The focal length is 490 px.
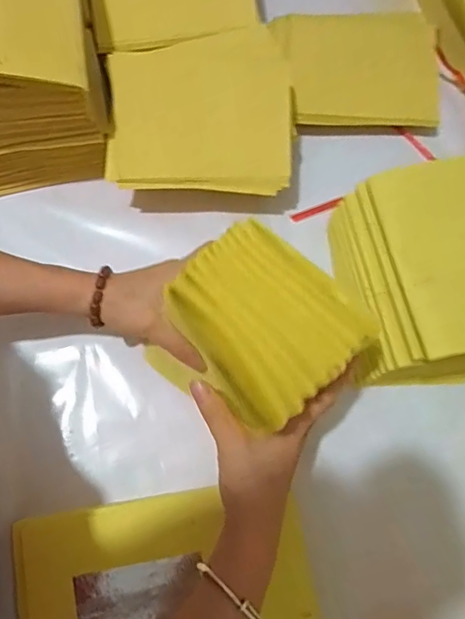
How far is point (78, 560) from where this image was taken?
384 millimetres

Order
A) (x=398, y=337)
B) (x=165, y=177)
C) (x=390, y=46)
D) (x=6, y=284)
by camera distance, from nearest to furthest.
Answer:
(x=6, y=284)
(x=398, y=337)
(x=165, y=177)
(x=390, y=46)

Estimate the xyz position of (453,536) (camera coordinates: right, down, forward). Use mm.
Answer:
(187, 195, 441)

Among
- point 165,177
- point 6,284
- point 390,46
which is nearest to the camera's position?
point 6,284

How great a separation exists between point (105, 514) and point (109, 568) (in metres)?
0.041

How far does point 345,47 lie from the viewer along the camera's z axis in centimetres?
54.0

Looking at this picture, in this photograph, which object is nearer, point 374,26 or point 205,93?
point 205,93

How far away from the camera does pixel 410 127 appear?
1.794 ft

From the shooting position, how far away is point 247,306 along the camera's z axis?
1.039 feet

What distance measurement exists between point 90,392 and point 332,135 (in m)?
0.374

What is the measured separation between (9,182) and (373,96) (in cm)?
39.1

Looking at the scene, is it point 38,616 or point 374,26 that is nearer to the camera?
point 38,616

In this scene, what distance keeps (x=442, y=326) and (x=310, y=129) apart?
27.2 cm

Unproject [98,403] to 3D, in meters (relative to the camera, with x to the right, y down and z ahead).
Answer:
(-0.129, 0.090, 0.454)

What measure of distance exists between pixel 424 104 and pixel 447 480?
37.4 centimetres

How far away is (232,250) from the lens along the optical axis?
0.326m

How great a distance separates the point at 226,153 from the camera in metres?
0.462

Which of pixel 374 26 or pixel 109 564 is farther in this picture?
pixel 374 26

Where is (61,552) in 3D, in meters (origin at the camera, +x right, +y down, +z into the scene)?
(-0.141, 0.200, 0.385)

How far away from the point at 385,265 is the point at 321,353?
134mm

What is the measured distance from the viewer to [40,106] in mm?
394

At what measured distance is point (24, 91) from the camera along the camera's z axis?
371 mm

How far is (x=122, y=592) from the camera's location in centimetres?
38.2
